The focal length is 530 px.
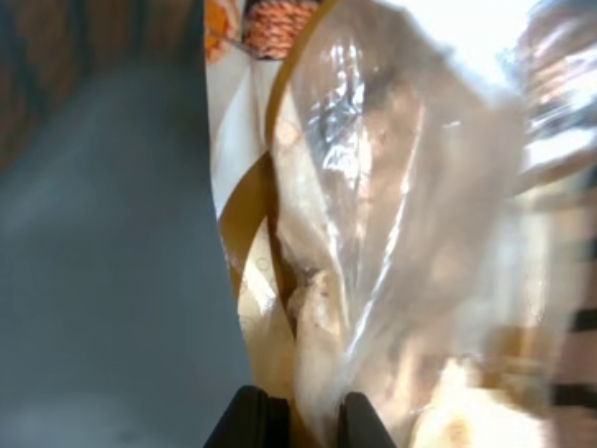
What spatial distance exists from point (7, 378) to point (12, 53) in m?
0.146

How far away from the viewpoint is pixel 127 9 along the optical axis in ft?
0.793

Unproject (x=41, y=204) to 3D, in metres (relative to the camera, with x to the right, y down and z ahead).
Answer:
(-0.126, -0.010, 0.263)

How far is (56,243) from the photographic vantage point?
26.2 cm

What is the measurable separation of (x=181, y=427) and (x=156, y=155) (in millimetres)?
141

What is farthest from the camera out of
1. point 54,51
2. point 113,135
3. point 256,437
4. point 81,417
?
point 113,135

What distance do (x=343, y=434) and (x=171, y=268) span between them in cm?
21.2

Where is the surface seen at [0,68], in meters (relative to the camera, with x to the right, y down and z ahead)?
(-0.109, -0.057, 0.197)

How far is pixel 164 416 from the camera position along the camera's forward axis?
0.266m

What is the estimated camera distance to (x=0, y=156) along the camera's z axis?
9.36 inches

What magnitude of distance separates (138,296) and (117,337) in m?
0.022

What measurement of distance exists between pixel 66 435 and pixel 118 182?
12.5 cm

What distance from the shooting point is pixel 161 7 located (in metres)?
0.249

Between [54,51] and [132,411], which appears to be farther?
[132,411]

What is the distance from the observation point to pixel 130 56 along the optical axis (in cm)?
27.3

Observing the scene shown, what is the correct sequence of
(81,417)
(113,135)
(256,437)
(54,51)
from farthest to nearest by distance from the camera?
(113,135)
(81,417)
(54,51)
(256,437)

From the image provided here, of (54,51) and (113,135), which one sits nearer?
(54,51)

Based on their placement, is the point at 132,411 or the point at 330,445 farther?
the point at 132,411

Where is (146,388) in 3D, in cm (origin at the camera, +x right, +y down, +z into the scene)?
(-7.5, 8.2, 26.5)

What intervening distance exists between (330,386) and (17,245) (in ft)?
0.738

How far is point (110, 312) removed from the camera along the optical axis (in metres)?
0.265

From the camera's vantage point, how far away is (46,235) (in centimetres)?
26.1

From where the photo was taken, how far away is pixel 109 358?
0.261 m
